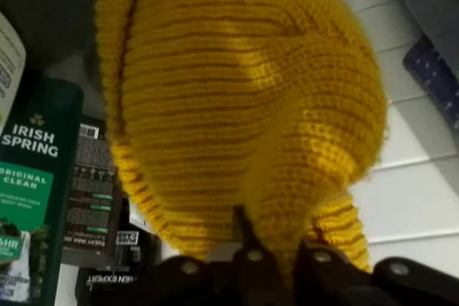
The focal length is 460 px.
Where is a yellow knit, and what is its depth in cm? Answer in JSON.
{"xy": [230, 95], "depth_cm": 16.0}
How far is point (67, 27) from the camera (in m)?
0.351
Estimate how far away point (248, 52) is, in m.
0.158
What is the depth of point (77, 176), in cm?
41.3
